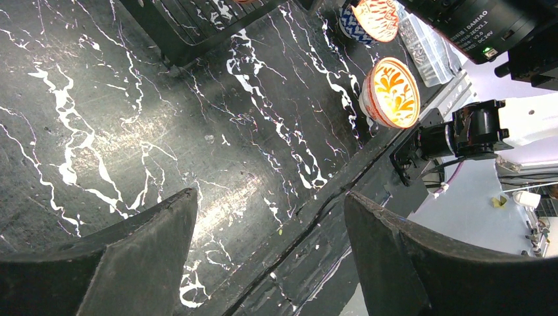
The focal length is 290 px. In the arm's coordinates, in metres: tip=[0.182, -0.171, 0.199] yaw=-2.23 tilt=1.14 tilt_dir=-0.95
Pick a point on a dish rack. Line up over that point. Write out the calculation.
Dish rack: at (189, 26)
Spot straight below the gripper: (178, 203)
Offset right in the picture ~ 0.000 m
Offset up in the picture ~ 0.211 m
Picture right, in the arm's axes = (cos(yaw), sin(yaw)) = (cos(-2.23), sin(-2.23)) = (-0.612, -0.790)
Picture up, in the arm's axes = (-sin(yaw), cos(yaw)) = (0.790, -0.612)
Move = offset right * picture right + offset up * picture up = 0.000 * (-0.612, -0.790) + 0.211 * (0.790, -0.612) = (0.167, -0.129) m
Goal = tip + move = (0.182, -0.171) + (0.167, -0.129) = (0.349, -0.300) m
Distance to move = sqrt(0.167**2 + (-0.129)**2) = 0.211 m
Lined up already (within 0.02 m)? 0.211 >= 0.02, so no
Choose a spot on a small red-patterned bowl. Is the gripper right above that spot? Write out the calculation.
Small red-patterned bowl: at (390, 97)
Spot straight below the gripper: (178, 203)
Offset right in the picture ~ 0.345 m
Offset up in the picture ~ 0.187 m
Picture right, in the arm's axes = (cos(yaw), sin(yaw)) = (cos(-2.23), sin(-2.23)) = (-0.612, -0.790)
Picture up, in the arm's axes = (-sin(yaw), cos(yaw)) = (0.790, -0.612)
Move = offset right * picture right + offset up * picture up = 0.345 * (-0.612, -0.790) + 0.187 * (0.790, -0.612) = (-0.063, -0.387) m
Goal = tip + move = (0.182, -0.171) + (-0.063, -0.387) = (0.119, -0.558) m
Distance to move = sqrt((-0.063)**2 + (-0.387)**2) = 0.392 m
Lined up (within 0.02 m)? 0.392 >= 0.02, so no
